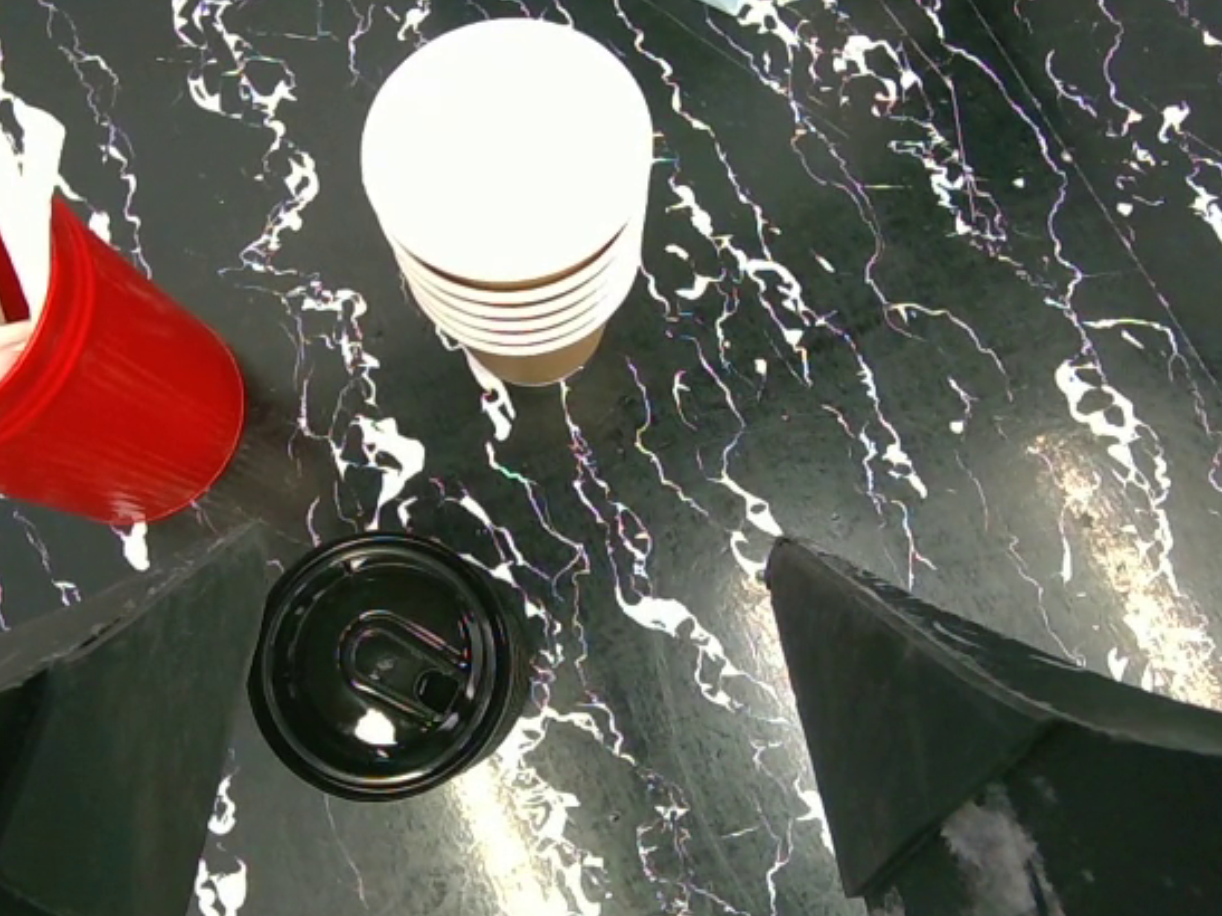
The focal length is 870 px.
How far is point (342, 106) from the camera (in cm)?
44.5
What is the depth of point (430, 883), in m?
0.36
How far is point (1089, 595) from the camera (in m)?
0.37
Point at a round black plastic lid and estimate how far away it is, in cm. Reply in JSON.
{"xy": [389, 664], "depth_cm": 30.8}
